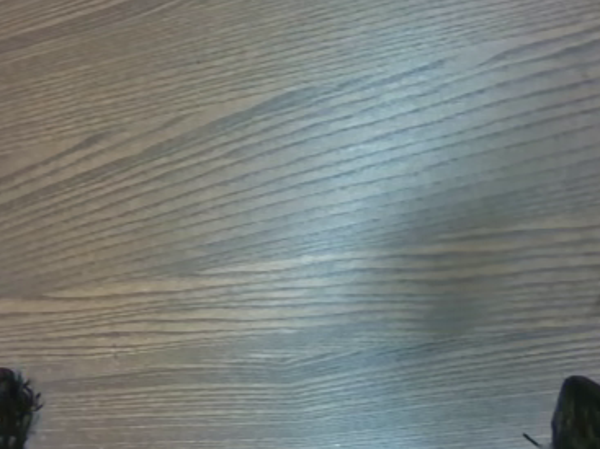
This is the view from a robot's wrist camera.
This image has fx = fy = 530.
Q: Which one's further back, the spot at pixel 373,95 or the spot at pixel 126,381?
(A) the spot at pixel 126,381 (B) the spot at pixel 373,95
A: A
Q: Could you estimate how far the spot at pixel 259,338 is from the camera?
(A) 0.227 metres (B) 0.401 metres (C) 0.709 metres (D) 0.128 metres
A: B
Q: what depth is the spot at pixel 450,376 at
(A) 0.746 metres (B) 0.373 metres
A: B
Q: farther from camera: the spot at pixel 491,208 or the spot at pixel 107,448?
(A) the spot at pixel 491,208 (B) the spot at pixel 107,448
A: B
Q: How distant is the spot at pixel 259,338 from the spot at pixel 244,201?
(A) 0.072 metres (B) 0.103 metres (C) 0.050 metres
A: B
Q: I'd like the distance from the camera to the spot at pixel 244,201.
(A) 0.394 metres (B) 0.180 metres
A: A
